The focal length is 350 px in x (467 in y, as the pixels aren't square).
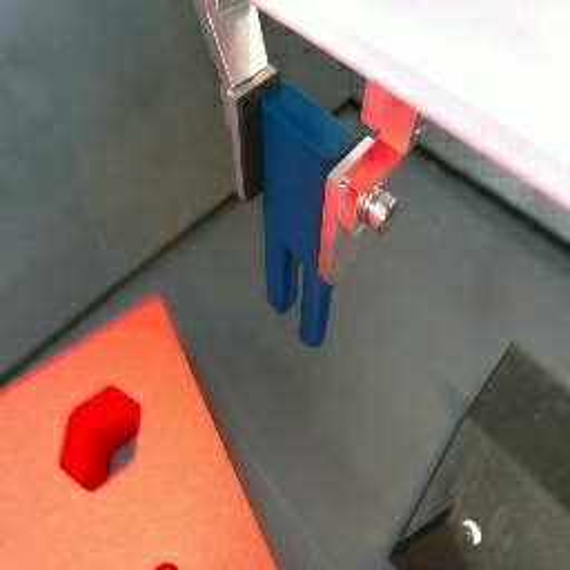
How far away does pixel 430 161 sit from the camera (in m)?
0.32

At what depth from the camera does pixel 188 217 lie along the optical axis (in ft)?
0.88

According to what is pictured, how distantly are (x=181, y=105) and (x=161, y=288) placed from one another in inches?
4.13

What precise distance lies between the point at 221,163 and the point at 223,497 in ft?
0.65

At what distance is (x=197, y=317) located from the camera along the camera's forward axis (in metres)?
0.24

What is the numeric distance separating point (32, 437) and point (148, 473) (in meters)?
0.06

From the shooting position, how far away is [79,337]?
9.16 inches

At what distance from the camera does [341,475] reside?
0.19 meters

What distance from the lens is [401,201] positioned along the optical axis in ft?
0.96

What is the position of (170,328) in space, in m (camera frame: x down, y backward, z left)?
(0.017, -0.178, 0.055)

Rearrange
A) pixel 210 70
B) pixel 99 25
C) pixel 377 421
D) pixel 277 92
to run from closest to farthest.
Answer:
1. pixel 277 92
2. pixel 377 421
3. pixel 99 25
4. pixel 210 70

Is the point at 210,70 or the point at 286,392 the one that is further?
the point at 210,70

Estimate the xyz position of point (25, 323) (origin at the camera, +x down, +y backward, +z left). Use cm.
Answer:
(1.8, -21.7, 15.9)

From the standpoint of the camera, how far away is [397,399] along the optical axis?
213mm

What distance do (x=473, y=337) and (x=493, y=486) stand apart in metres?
0.08

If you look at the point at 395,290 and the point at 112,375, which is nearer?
the point at 112,375

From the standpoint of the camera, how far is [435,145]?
30.9 centimetres

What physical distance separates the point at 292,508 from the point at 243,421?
0.150 ft

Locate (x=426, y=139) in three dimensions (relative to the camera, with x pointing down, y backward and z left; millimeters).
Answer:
(-99, -313, -134)

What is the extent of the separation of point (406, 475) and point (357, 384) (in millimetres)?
47

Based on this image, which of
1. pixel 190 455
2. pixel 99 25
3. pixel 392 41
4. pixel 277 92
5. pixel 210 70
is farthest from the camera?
pixel 210 70

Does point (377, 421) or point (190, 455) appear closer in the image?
point (190, 455)

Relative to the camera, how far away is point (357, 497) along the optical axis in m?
0.19
